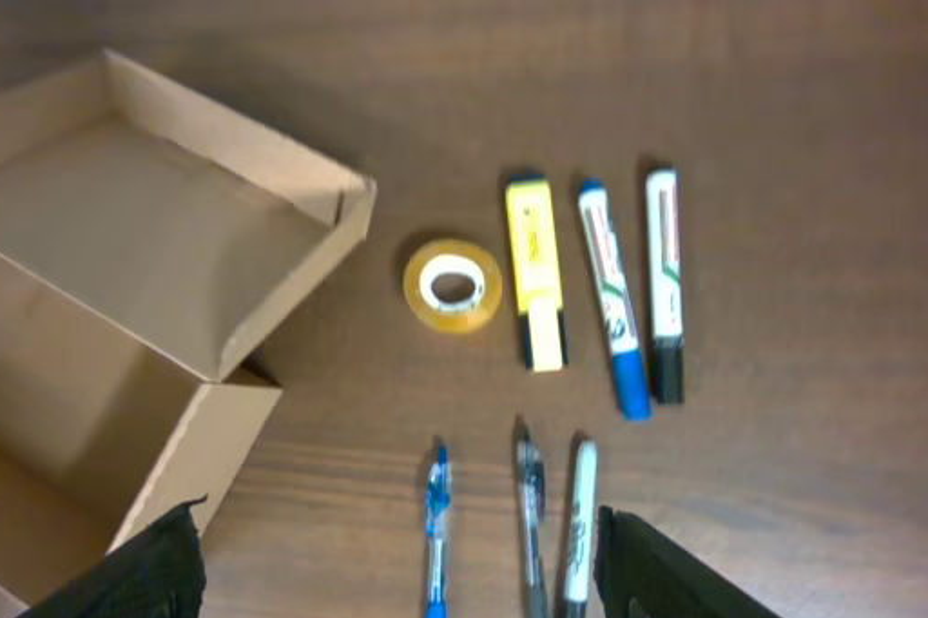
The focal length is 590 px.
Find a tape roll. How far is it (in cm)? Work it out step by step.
Pixel: (448, 256)
Edges: (405, 286), (501, 286)
Apparent size = 501 - 405 = 96 px
Actual size ≈ 5.6 cm
Depth = focal length × actual size / apparent size = 590 × 5.6 / 96 = 34.4 cm
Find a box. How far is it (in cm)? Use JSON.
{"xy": [129, 227], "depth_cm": 32.3}
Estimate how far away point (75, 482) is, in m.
0.380
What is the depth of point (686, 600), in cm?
6.7
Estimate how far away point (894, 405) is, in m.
0.317
